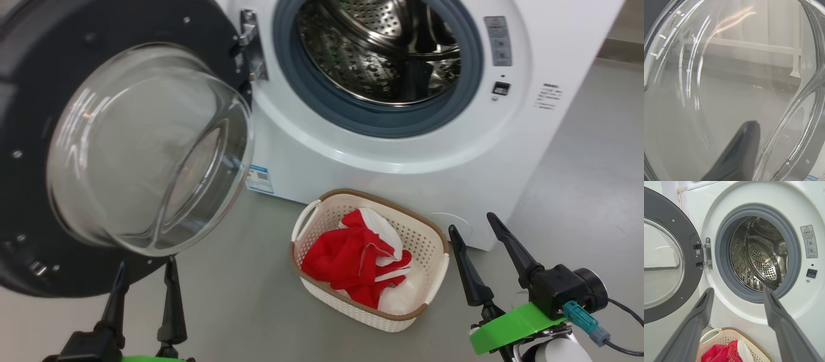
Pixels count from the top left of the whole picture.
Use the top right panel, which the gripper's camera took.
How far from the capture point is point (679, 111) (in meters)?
0.237

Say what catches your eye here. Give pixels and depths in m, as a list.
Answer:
- door (684, 87): 0.233 m

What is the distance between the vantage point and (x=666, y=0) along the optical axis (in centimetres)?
21.3

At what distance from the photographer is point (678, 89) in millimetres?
233

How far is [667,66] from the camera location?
22.5 cm

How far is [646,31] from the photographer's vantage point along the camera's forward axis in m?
0.209

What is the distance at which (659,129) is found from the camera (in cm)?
23.3

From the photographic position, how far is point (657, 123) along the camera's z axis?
0.758 feet
